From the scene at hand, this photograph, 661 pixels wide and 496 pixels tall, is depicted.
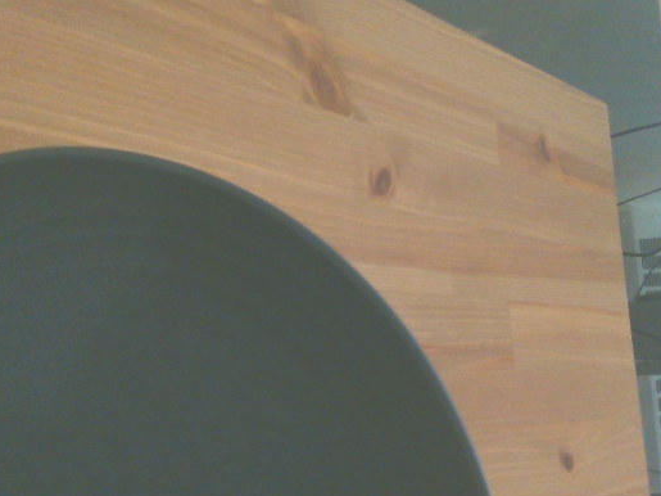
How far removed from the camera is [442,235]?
0.48m

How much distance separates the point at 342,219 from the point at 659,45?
0.99 m

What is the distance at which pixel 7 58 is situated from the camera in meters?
0.29

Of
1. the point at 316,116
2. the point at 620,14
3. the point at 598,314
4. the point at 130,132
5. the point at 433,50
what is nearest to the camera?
the point at 130,132

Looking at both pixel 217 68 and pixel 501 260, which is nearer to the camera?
pixel 217 68

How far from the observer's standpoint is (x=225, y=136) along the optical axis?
0.36m

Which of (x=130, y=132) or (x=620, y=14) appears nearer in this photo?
(x=130, y=132)

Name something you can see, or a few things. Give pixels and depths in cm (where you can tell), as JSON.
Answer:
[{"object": "table boards", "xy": [421, 154], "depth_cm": 47.5}, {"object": "plate", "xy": [164, 373]}]

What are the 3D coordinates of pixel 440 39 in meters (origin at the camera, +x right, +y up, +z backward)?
(0.072, 0.136, -0.508)

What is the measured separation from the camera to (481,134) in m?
0.53

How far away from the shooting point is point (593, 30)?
1.17 m

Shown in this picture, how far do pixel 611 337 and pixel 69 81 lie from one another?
18.45 inches

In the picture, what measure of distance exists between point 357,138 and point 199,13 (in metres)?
0.11

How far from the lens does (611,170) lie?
67.6 centimetres

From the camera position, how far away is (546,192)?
58.0 cm

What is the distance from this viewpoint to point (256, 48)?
387 mm

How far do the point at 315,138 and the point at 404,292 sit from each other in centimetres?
10.3

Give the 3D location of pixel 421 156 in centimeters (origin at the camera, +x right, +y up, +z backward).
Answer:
(5.6, 5.6, -47.4)
